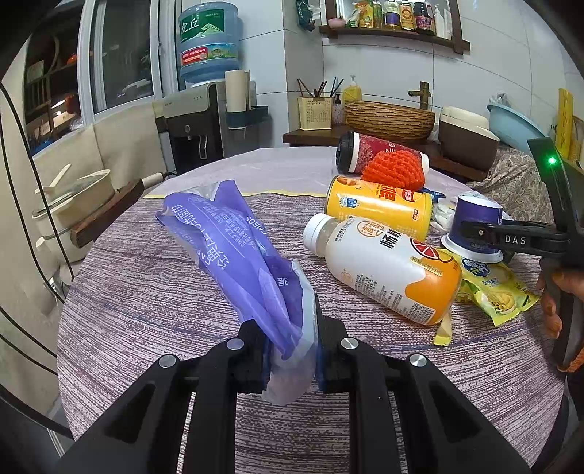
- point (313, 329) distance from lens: 0.093 metres
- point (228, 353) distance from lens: 0.071 metres
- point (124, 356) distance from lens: 0.134 metres
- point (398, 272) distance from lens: 0.141 metres
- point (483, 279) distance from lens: 0.157 metres
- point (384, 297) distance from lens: 0.150 metres
